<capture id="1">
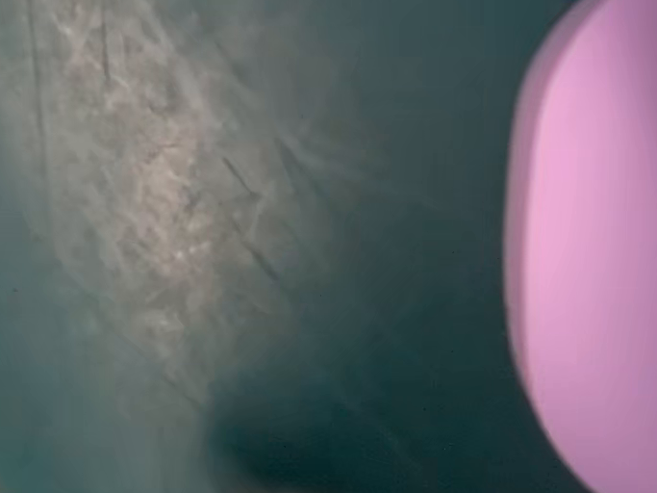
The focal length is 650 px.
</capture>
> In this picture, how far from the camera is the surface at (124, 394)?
About 4.5 inches
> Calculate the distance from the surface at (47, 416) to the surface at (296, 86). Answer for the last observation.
About 2.9 inches
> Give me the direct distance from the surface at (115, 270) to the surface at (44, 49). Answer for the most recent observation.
About 1.5 inches
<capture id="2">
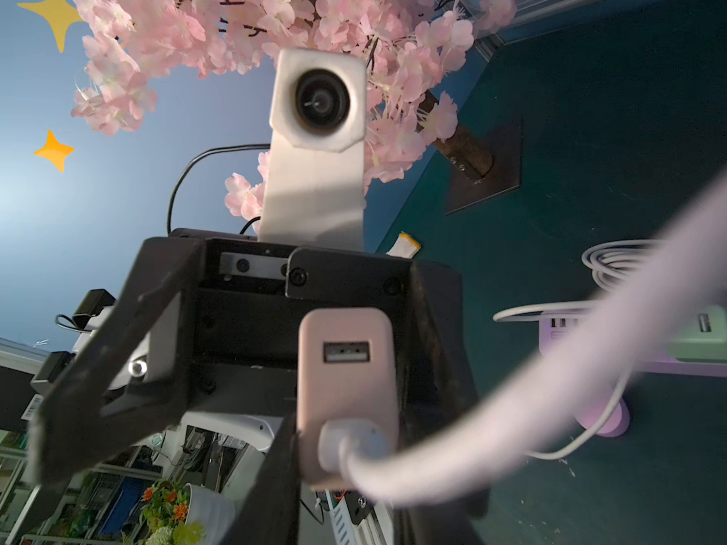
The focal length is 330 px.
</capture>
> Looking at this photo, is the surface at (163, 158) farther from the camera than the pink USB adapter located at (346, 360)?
Yes
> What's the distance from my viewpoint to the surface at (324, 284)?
About 5.3 inches
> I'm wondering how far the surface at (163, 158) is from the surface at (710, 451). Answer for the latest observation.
About 31.2 inches
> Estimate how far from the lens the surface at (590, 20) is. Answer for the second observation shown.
About 20.7 inches
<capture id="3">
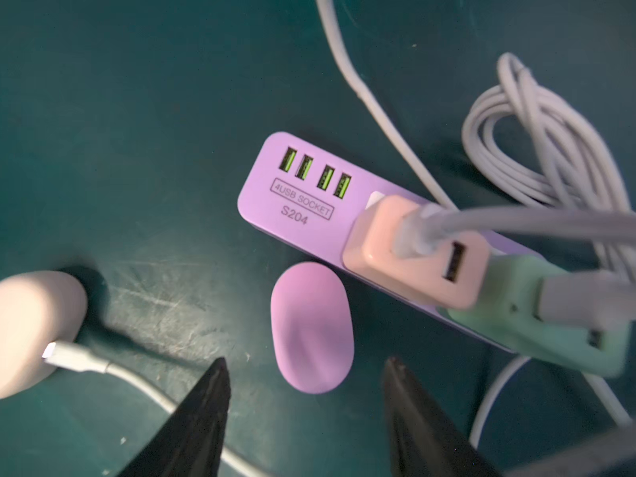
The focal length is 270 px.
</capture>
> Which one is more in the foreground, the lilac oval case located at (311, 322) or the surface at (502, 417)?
The lilac oval case located at (311, 322)
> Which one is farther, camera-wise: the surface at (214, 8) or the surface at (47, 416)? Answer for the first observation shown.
The surface at (47, 416)
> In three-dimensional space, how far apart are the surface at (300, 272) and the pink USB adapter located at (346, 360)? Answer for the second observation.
About 2.0 inches
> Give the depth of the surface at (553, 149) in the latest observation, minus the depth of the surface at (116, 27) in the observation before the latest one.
-6.1 inches
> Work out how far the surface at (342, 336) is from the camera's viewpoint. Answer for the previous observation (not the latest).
About 3.7 inches
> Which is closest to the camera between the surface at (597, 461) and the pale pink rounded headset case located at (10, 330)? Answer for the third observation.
The pale pink rounded headset case located at (10, 330)
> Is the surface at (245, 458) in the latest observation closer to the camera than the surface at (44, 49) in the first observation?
No
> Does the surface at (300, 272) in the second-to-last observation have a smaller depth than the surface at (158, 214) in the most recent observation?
Yes
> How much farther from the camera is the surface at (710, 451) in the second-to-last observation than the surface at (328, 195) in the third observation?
5.4 inches
